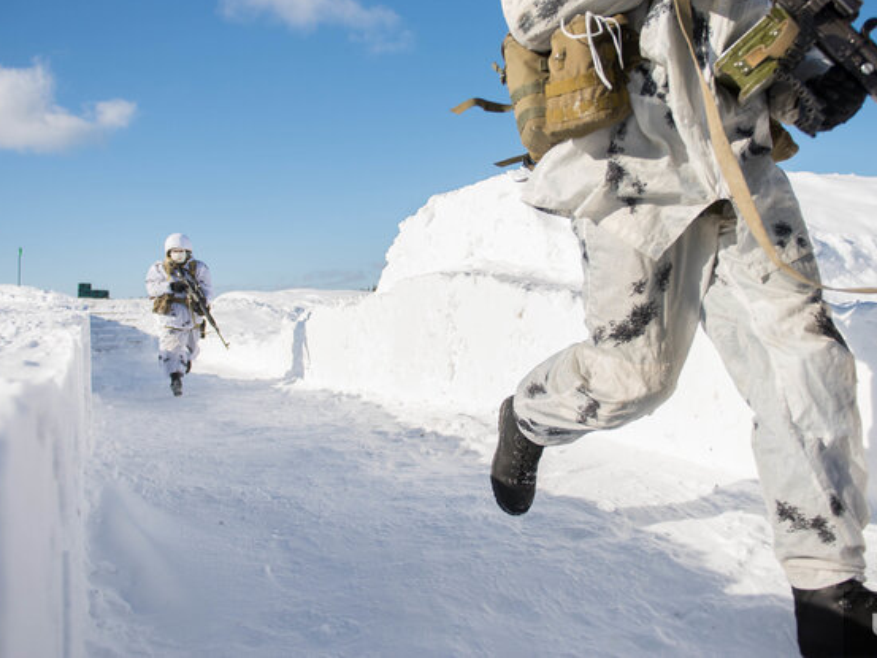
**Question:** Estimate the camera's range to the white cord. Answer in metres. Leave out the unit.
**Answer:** 1.4

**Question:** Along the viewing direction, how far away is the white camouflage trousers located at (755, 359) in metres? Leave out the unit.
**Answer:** 1.4

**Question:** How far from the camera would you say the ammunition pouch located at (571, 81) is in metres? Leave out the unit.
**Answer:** 1.4

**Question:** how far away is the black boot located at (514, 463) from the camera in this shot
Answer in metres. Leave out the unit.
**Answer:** 1.7

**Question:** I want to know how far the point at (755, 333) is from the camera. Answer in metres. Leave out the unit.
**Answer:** 1.4

